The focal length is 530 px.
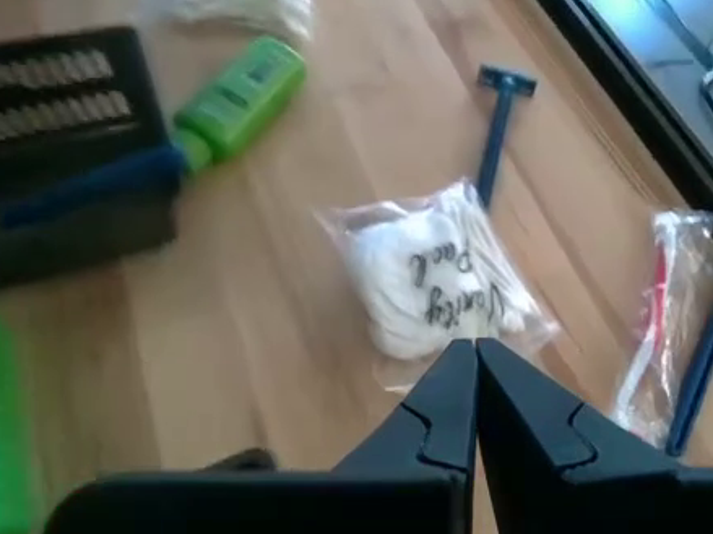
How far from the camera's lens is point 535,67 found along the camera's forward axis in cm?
35.4

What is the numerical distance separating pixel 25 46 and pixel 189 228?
0.11m

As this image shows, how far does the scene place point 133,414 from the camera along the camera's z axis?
0.24 m

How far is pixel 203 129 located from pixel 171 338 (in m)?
0.11

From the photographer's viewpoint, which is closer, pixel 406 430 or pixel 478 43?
pixel 406 430

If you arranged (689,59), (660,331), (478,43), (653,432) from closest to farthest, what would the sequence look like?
(653,432) < (660,331) < (478,43) < (689,59)

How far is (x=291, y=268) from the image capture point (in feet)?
0.91

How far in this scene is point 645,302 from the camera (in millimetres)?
270

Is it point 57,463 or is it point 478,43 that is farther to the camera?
point 478,43

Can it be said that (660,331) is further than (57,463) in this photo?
Yes

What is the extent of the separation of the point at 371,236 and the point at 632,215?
16.5 centimetres

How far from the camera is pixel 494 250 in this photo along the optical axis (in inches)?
10.48

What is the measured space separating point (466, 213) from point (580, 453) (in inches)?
8.64

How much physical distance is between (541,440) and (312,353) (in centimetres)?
20.1

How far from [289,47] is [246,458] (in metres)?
0.27

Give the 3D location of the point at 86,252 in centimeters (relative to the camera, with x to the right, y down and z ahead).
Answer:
(-12.3, -0.7, 26.2)

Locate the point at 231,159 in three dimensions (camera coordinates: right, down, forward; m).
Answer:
(-0.069, -0.061, 0.309)

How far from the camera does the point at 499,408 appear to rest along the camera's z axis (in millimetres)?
78

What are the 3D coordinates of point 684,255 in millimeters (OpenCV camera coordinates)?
(185, -6, 272)

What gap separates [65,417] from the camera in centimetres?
24.4

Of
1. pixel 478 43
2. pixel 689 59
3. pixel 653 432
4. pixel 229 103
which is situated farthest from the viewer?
pixel 689 59

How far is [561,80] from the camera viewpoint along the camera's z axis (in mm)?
349

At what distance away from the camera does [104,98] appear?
0.30 m
